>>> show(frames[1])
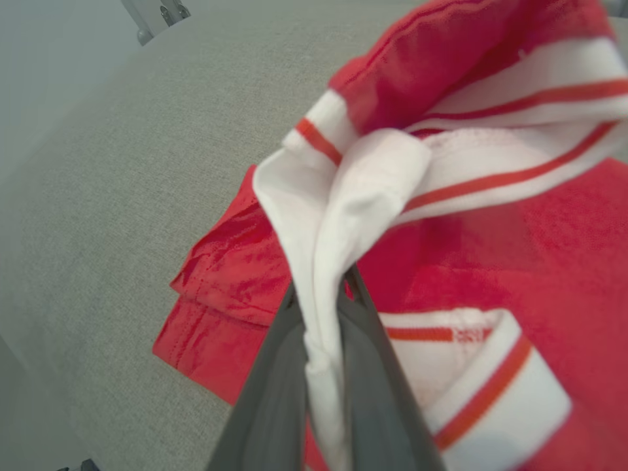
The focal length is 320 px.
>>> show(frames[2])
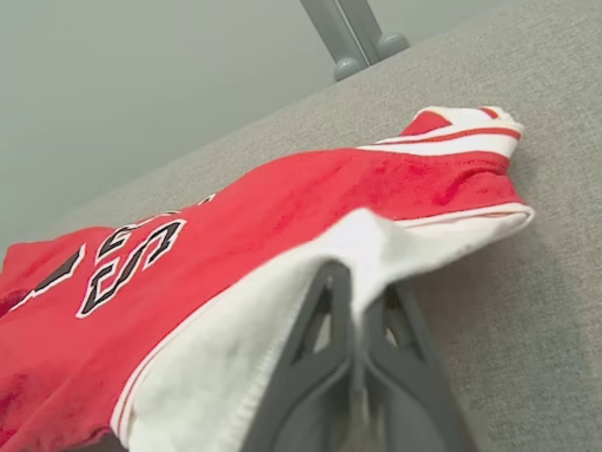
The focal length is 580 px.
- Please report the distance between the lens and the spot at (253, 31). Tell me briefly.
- The spot at (253, 31) sits 67.2cm from the camera.
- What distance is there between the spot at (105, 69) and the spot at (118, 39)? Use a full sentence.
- Going straight from the spot at (105, 69) to the spot at (118, 39) covers 4.3cm.
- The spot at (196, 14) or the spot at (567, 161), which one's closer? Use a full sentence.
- Checking the spot at (567, 161) against the spot at (196, 14), the one with less depth is the spot at (567, 161).
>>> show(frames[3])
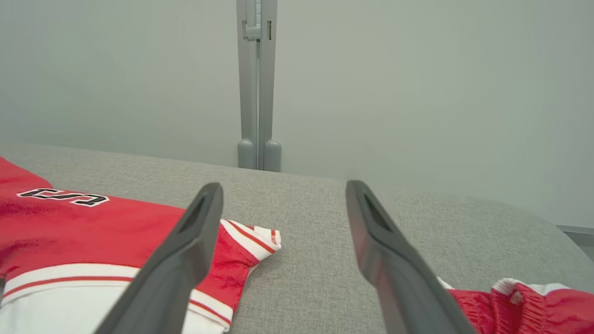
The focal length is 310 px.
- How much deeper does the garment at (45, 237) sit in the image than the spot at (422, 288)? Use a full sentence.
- The garment at (45, 237) is farther from the camera than the spot at (422, 288) by 13.4cm.
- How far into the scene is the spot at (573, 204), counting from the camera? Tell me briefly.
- The camera is separated from the spot at (573, 204) by 68.1cm.
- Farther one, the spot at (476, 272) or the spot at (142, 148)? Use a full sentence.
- Of the spot at (476, 272) and the spot at (142, 148), the camera is farther from the spot at (142, 148).
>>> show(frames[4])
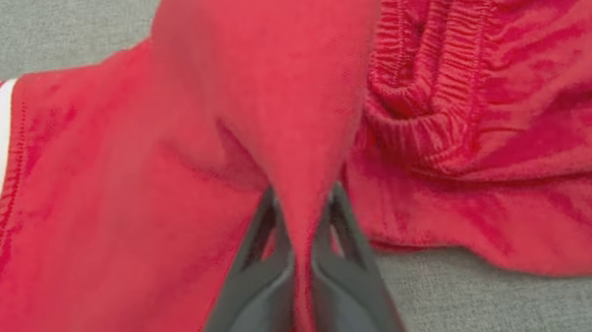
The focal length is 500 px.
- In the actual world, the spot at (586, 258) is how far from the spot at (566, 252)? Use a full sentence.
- Measured point to point, the spot at (586, 258) and the spot at (566, 252) are 0.7cm apart.
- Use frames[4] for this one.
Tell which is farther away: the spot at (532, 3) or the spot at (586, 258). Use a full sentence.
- Of the spot at (532, 3) and the spot at (586, 258), the more distant from the viewpoint is the spot at (532, 3).
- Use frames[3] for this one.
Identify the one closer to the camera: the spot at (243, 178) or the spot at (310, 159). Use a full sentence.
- Looking at the spot at (243, 178) and the spot at (310, 159), what sits nearer the lens is the spot at (243, 178).
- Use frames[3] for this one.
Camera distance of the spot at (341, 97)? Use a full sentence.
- The estimated depth of the spot at (341, 97) from the camera is 60.2cm.
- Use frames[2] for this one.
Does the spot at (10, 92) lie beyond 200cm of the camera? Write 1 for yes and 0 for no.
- 0
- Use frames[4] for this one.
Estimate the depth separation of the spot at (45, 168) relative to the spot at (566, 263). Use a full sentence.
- Subtracting the depth of the spot at (566, 263) from that of the spot at (45, 168) gives 3.7cm.
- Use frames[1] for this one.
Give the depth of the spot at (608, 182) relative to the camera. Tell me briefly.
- The depth of the spot at (608, 182) is 17.8cm.
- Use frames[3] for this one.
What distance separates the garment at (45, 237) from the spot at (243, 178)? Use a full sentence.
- The 3D distance between the garment at (45, 237) and the spot at (243, 178) comes to 21.4cm.
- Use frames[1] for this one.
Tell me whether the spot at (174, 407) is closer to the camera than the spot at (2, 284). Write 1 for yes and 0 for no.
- 1
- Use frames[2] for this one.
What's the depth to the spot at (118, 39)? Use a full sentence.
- The camera sees the spot at (118, 39) at a depth of 67.3cm.
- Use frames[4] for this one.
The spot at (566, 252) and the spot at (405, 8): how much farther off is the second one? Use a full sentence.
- The front-to-back separation from the spot at (566, 252) back to the spot at (405, 8) is 3.7cm.
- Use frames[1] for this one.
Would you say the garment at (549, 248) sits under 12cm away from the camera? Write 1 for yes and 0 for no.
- 0
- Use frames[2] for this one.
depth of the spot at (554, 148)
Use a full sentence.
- The spot at (554, 148) has a depth from the camera of 25.3cm.
